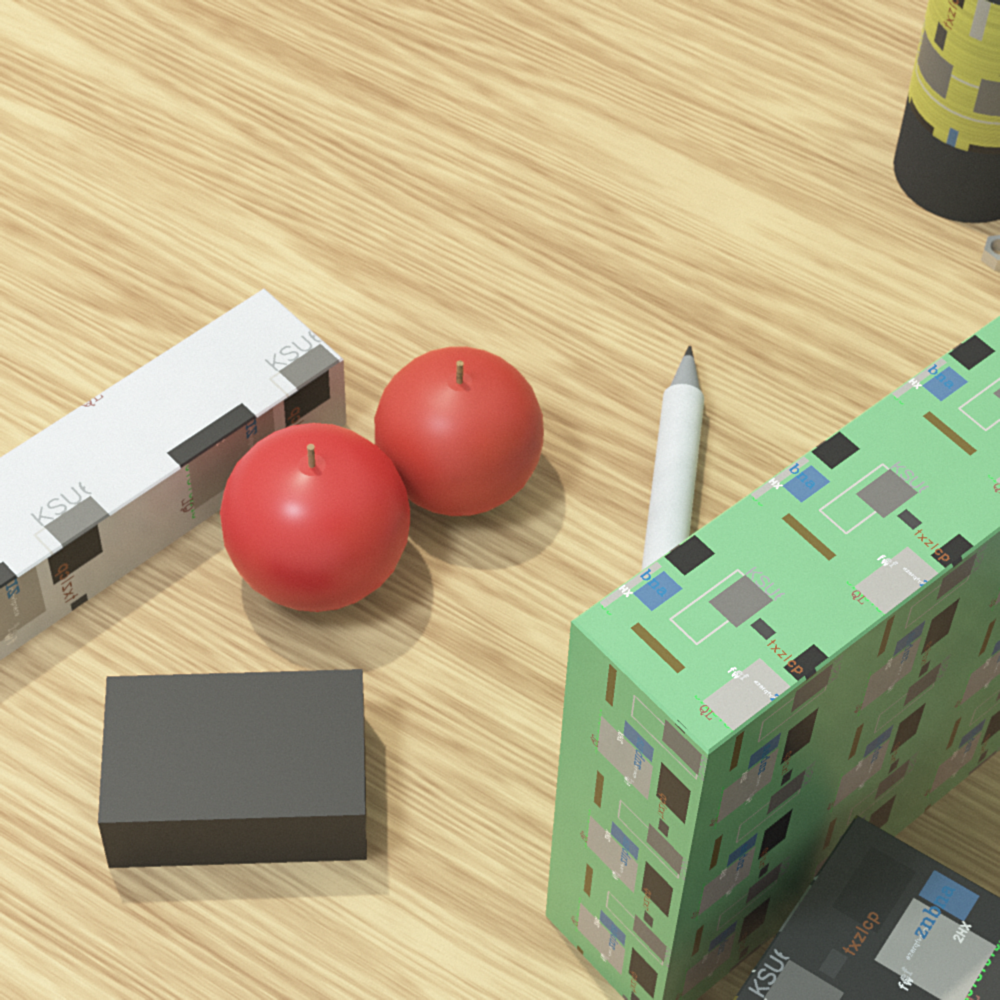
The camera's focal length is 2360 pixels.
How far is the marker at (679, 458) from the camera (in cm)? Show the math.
True size ≈ 1.5 cm
Edges: (656, 456), (696, 461)
Size in the image = √((696 - 656)² + (461 - 456)²) = 40 px
Distance from the camera = focal length · true size / size in the image = 2360 · 1.5 / 40 = 88.5 cm
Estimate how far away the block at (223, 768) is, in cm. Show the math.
True size ≈ 8.6 cm
Edges: (101, 772), (365, 764)
Size in the image = √((365 - 101)² + (772 - 764)²) = 264 px
Distance from the camera = focal length · true size / size in the image = 2360 · 8.6 / 264 = 76.9 cm
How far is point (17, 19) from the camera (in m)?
1.02
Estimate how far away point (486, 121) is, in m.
0.99
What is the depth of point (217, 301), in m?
0.93
